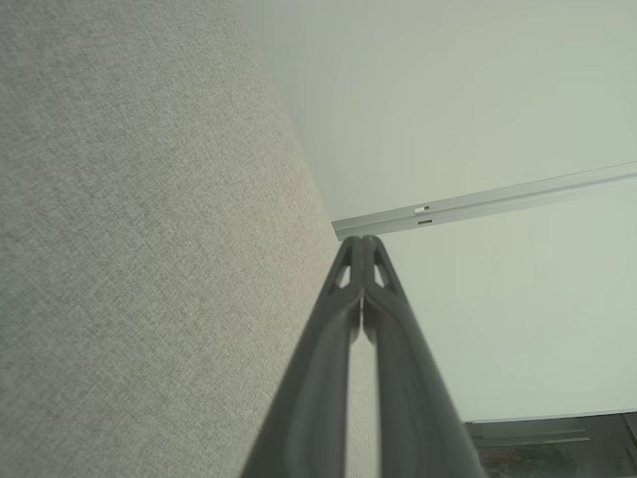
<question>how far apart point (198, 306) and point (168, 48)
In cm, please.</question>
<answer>approximately 16.8 cm</answer>
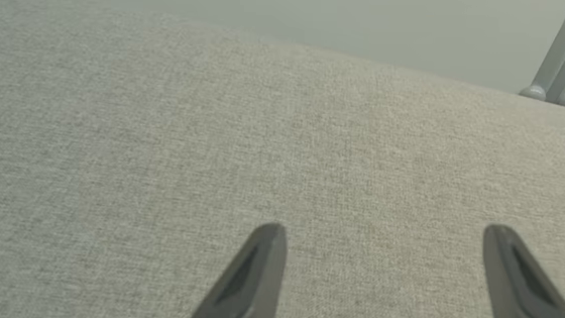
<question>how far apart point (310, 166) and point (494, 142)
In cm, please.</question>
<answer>approximately 11.9 cm</answer>
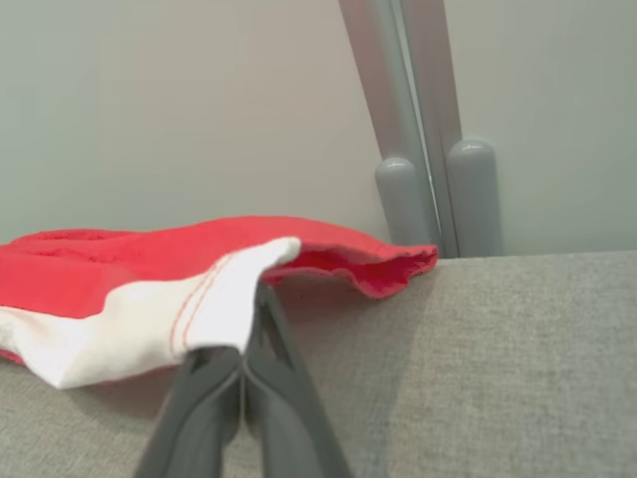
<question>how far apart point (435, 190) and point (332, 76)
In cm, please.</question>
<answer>approximately 14.4 cm</answer>
